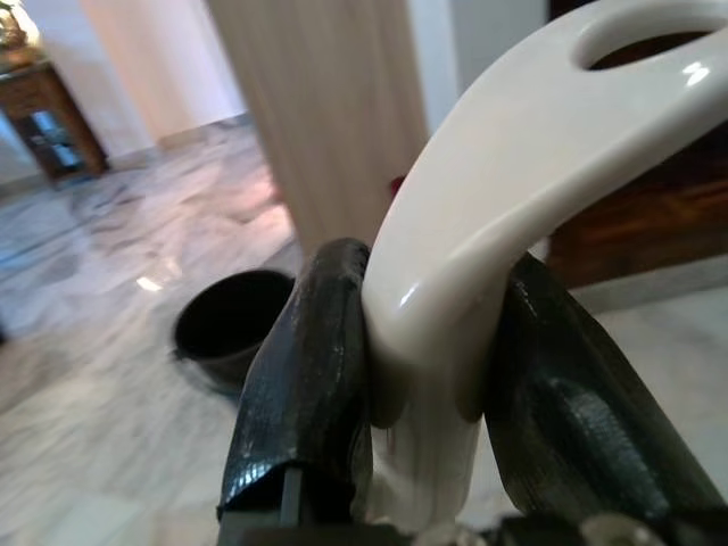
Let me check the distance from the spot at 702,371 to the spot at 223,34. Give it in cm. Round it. 126
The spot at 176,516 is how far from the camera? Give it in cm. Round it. 94
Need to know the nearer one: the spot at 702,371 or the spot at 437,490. spot at 437,490
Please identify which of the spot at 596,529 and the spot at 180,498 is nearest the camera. spot at 596,529
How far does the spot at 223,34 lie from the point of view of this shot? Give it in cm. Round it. 109
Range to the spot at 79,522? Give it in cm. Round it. 98
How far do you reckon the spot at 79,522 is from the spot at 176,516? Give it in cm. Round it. 23
